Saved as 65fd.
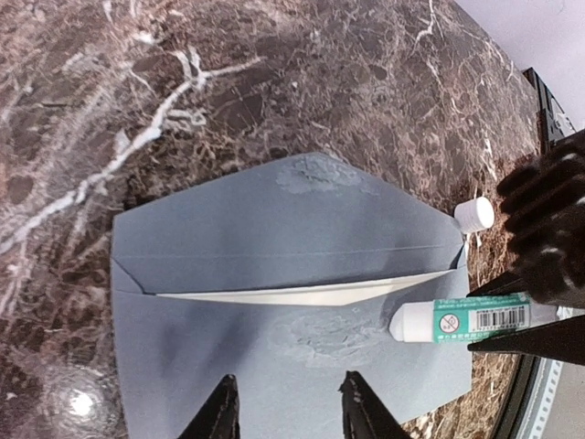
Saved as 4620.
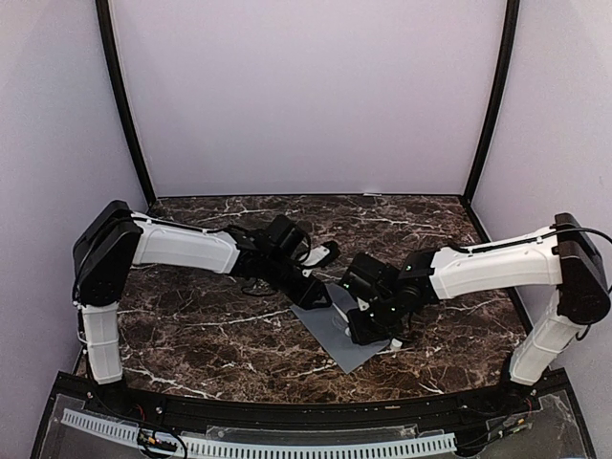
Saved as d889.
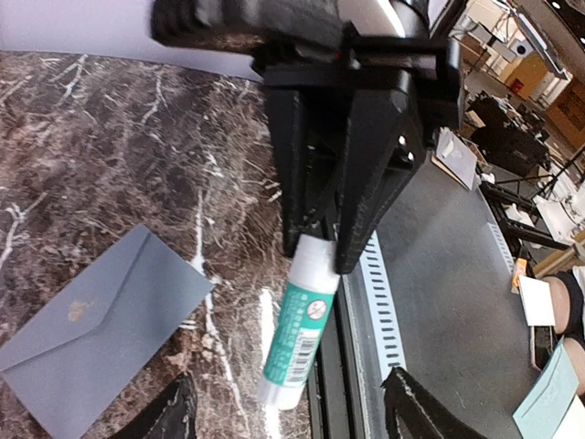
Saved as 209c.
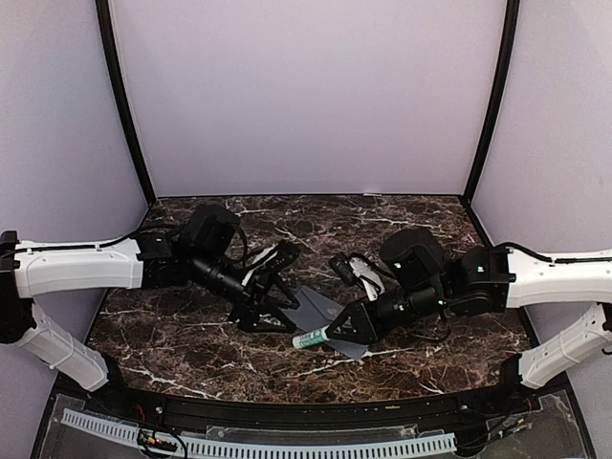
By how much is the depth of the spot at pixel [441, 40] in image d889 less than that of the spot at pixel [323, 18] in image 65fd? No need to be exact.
12 centimetres
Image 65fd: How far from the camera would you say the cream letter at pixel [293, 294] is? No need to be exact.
roughly 15 centimetres
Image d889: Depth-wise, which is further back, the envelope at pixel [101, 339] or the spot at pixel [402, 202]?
the spot at pixel [402, 202]
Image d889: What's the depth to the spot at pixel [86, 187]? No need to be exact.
roughly 32 centimetres
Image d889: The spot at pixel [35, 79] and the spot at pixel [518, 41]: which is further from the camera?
the spot at pixel [518, 41]
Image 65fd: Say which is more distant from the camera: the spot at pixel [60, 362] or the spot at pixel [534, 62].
the spot at pixel [534, 62]
